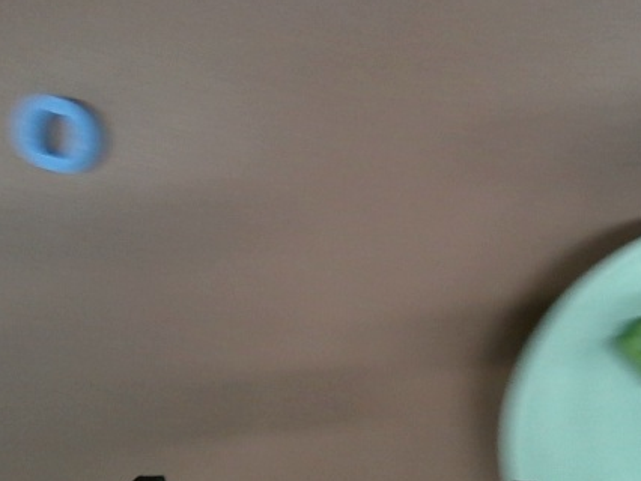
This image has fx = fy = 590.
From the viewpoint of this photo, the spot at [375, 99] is 24.9 centimetres away.
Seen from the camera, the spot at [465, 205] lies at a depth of 25.1 centimetres.
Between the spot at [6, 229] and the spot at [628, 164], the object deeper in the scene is the spot at [6, 229].
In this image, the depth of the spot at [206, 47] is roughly 25.4 centimetres.
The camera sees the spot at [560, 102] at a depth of 23.9 centimetres.
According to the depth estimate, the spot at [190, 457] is 29.0 centimetres from the camera.
